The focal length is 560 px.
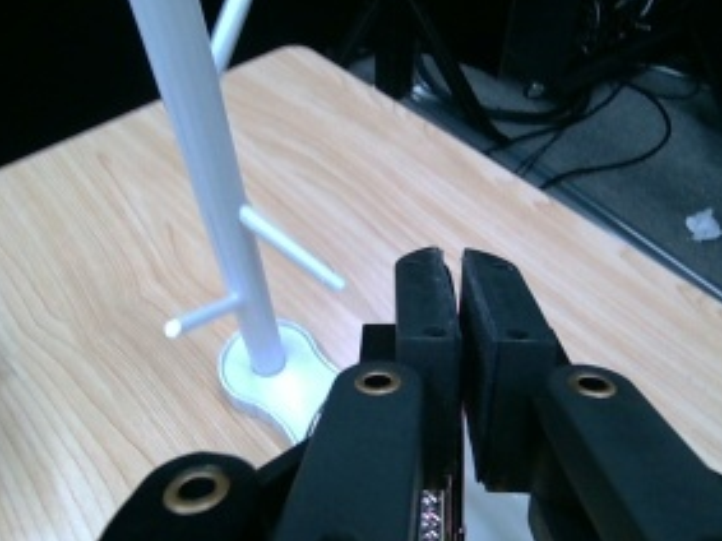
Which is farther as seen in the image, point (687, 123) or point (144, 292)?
point (687, 123)

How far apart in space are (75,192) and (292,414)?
0.912 ft

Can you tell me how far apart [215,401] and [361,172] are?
22.1 cm

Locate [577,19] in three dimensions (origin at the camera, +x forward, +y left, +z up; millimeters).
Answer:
(1424, -573, 663)

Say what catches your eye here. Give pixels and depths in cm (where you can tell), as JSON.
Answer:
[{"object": "thin beaded chain", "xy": [429, 521]}, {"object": "post", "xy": [210, 174], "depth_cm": 21.4}]

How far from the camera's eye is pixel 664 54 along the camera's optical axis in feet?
5.636

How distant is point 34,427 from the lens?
328 millimetres

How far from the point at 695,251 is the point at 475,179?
105.0 centimetres

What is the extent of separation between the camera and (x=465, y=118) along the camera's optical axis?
1517 millimetres

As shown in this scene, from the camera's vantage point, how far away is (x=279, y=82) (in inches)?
21.61

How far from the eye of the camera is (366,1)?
4.749 ft

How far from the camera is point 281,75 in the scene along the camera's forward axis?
0.558 meters

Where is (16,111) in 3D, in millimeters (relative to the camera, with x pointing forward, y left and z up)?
(778, 459, 213)

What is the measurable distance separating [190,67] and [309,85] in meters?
0.379

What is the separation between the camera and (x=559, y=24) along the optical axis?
4.589 feet

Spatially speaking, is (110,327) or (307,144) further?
(307,144)

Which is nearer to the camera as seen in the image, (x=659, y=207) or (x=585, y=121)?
(x=659, y=207)

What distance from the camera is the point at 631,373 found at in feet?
1.070
